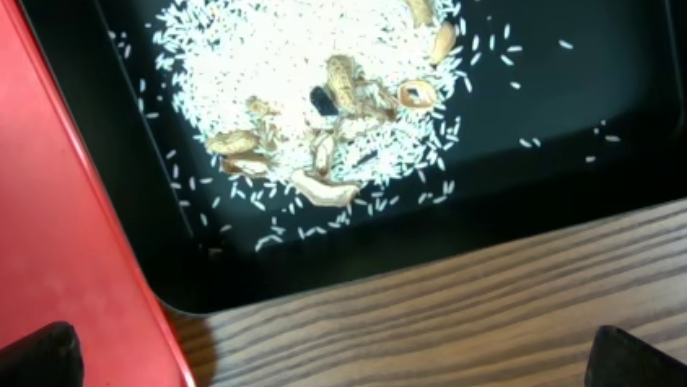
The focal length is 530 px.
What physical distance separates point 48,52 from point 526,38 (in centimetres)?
20.7

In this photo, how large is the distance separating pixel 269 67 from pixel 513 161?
4.88 inches

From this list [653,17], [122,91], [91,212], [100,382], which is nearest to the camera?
[653,17]

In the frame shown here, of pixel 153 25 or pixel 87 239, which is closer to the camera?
pixel 153 25

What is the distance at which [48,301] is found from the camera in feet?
0.991

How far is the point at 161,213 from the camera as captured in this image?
26.5cm

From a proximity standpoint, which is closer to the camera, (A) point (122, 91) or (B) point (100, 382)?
(A) point (122, 91)

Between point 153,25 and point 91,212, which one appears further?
point 91,212

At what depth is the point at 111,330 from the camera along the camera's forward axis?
30.5 cm

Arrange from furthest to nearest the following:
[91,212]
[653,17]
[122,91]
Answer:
[91,212] → [122,91] → [653,17]

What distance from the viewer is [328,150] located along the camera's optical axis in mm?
254

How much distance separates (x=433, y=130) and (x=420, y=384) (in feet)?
0.480

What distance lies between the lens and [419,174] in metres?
0.258

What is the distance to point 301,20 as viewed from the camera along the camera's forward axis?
9.22 inches

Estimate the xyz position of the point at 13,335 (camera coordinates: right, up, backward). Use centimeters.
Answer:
(-19.5, -8.4, -31.2)

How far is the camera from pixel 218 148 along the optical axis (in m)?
0.258

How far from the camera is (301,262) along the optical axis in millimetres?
271

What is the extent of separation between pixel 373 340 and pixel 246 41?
0.172m

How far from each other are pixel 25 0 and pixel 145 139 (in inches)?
3.21

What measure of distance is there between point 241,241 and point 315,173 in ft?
0.187

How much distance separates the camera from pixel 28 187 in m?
0.278

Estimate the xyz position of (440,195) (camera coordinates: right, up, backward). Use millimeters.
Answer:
(47, -1, -261)

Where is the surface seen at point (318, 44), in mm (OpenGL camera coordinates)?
(-11, 68, -236)
